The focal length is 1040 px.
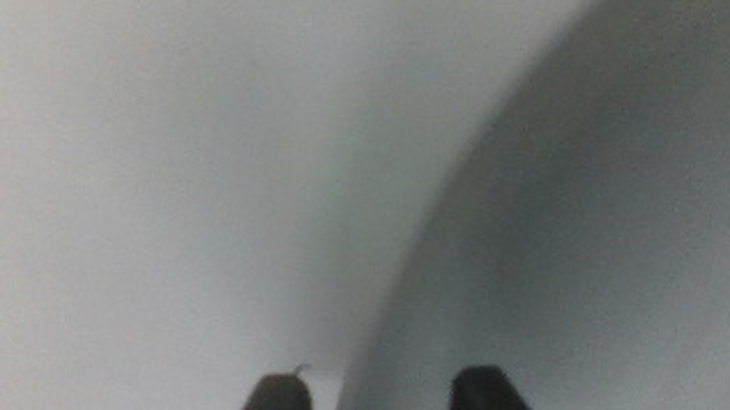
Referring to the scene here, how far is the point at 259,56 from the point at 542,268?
0.043 m

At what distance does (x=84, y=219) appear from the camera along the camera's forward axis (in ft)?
0.427

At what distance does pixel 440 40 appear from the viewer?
12.3 centimetres

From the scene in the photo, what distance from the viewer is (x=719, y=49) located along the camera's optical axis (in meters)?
0.120

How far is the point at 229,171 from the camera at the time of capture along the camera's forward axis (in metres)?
0.128

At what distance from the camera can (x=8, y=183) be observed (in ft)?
0.424

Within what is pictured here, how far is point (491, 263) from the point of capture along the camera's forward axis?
0.128 metres

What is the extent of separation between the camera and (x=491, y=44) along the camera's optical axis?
12.3 cm

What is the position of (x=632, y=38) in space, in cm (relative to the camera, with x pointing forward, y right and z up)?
(12.1, 3.1, 1.9)

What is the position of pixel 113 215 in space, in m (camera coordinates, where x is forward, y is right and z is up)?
(0.130, -0.031, -0.001)

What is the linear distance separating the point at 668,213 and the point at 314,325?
4.6 cm

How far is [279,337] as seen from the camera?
133 millimetres

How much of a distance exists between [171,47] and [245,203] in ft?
0.069

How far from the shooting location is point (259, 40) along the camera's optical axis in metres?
0.123

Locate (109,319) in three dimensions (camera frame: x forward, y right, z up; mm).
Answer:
(134, -33, -15)
